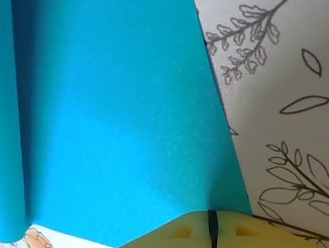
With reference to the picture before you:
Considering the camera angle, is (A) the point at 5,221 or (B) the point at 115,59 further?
(A) the point at 5,221

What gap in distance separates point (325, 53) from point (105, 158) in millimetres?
65

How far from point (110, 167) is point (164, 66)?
0.039 m

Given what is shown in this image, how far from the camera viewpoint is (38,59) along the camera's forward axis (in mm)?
98

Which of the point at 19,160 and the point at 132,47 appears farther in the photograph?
the point at 19,160

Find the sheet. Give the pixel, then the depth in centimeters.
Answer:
(66, 41), 8.9 centimeters

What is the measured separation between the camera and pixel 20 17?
0.305 ft

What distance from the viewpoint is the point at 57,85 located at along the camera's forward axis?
0.100 metres

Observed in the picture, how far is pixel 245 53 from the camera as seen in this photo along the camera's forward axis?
0.219 ft

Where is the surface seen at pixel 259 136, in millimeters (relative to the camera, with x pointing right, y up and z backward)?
(18, -2, -75)

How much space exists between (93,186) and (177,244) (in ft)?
0.154

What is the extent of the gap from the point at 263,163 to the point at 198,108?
17 mm

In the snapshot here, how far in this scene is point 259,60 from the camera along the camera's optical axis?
6.6 centimetres

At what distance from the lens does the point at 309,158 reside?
7.1 cm

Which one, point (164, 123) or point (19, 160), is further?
point (19, 160)

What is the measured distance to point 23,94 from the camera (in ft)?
0.360

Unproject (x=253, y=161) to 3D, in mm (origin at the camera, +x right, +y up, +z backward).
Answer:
(18, -7, -79)

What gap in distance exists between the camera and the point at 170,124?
86 mm
